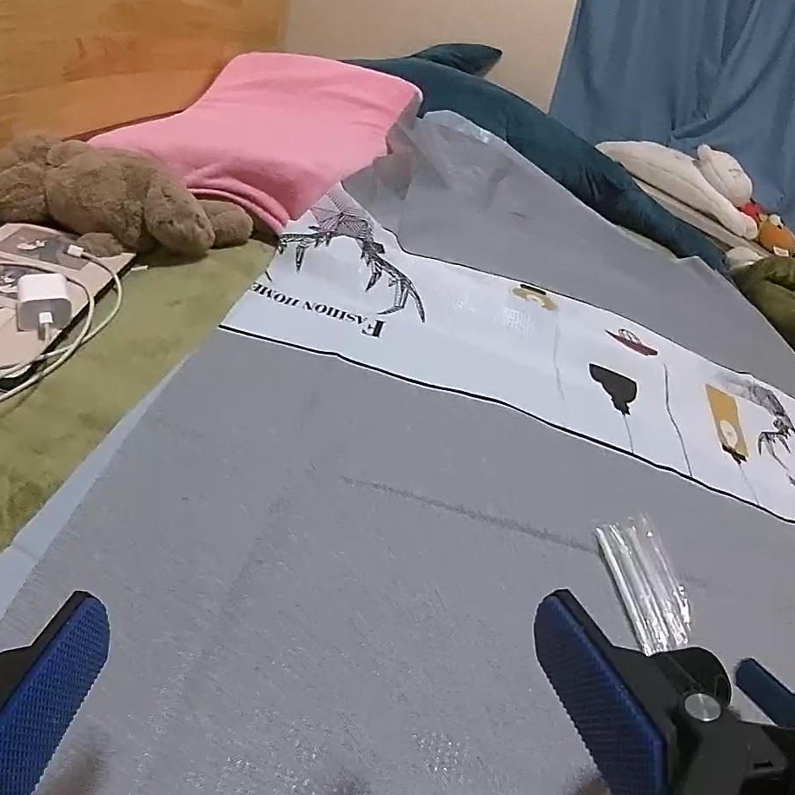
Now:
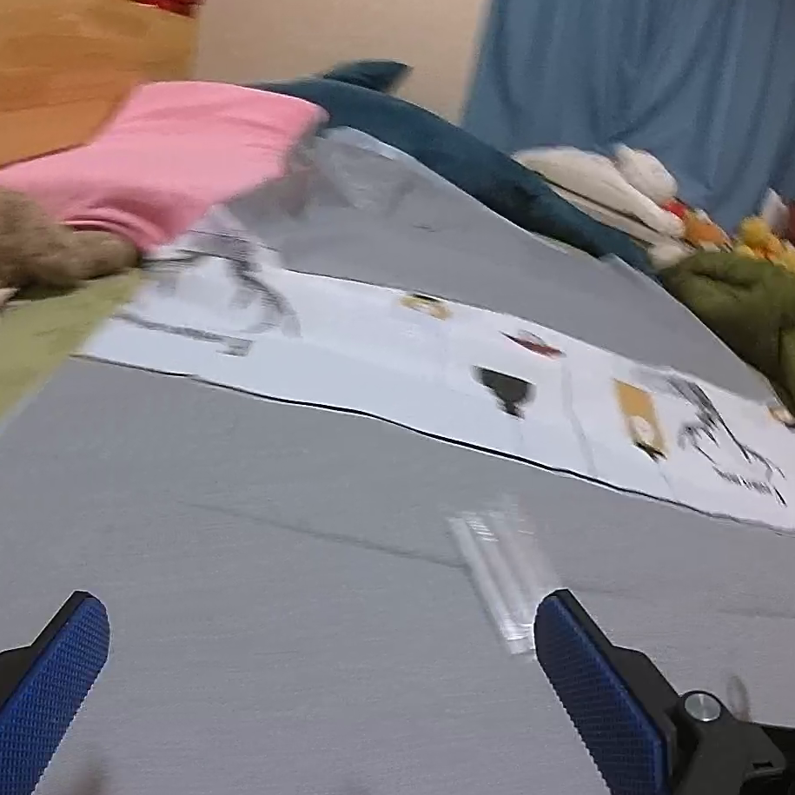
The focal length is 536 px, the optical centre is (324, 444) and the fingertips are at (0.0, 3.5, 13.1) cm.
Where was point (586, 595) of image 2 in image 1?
[689, 585]
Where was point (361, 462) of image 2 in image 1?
[505, 450]
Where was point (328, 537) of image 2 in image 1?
[486, 520]
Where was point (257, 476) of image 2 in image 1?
[415, 458]
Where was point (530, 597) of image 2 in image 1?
[649, 585]
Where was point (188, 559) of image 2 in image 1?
[363, 536]
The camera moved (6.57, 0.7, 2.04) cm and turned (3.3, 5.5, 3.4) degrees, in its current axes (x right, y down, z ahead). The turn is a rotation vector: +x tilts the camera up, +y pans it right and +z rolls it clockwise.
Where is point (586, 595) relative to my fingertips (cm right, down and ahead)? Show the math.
In image 1: (689, 585)
Lens distortion: too large to triangulate
Depth ~ 28.7 cm
Right of the camera ~ 15.8 cm
Down from the camera ~ 9.2 cm
Offset = (right, down, depth) - fingertips = (15.8, 9.2, 28.7) - (0.0, 3.5, 13.1) = (15.8, 5.7, 15.6) cm
Is that point where the fingertips would close? no
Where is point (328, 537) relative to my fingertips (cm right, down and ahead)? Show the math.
In image 1: (486, 520)
Lens distortion: small
Without the rotation = (486, 520) rotated by (-3.3, -5.5, -3.4) degrees = (438, 541)
Shift in x = 438 - 328 = 110 px
Pixels from centre = 438 - 324 = 114 px
Depth = (focal length * move right - pixels from centre * move ahead) / shift = (536 * 6.57 - 114 * 2.04) / 110 = (3521.52 - 232.56) / 110 = 3288.96 / 110 = 29.9 cm
Right of the camera = (x - centre x) * depth / focal length = (328 - 324) * 29.9 / 536 = 0.2 cm
Down from the camera = (y - centre y) * depth / focal length = (537 - 444) * 29.9 / 536 = 5.2 cm
Offset = (right, down, depth) - fingertips = (0.2, 5.2, 29.9) - (0.0, 3.5, 13.1) = (0.2, 1.7, 16.8) cm
Is that point where the fingertips would close? no
